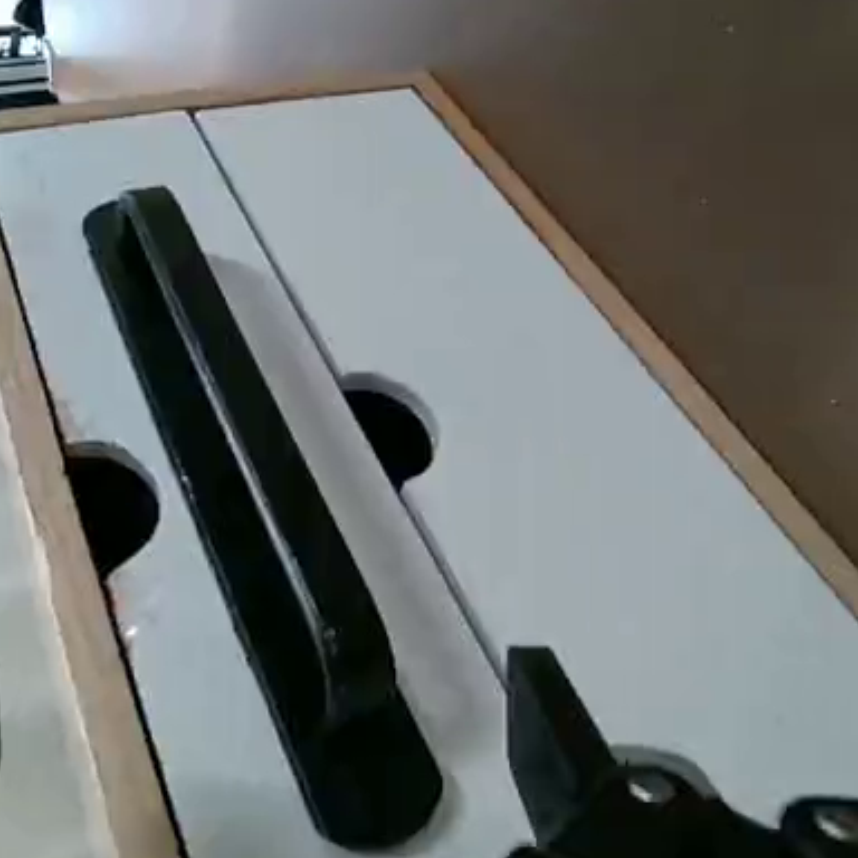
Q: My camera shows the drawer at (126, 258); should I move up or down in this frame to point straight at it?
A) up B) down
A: A
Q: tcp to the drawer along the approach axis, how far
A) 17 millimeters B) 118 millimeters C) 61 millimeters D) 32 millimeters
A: B
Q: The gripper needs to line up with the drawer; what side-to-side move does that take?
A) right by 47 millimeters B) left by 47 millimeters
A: B
